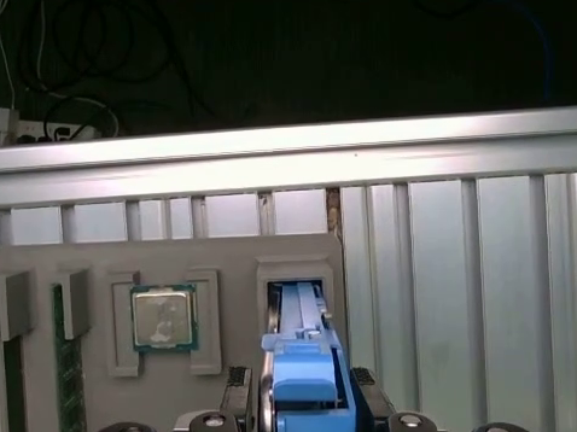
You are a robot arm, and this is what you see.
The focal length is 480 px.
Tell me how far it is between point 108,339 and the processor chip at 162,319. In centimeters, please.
Around 3.5 cm.
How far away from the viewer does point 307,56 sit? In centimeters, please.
110.3 cm, roughly.
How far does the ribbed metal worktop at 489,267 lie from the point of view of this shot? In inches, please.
About 11.3 in from the camera.
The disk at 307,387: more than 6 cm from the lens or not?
Yep.
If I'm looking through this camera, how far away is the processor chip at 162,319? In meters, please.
Approximately 0.266 m.
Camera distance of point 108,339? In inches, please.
The camera is 10.6 in from point 108,339.
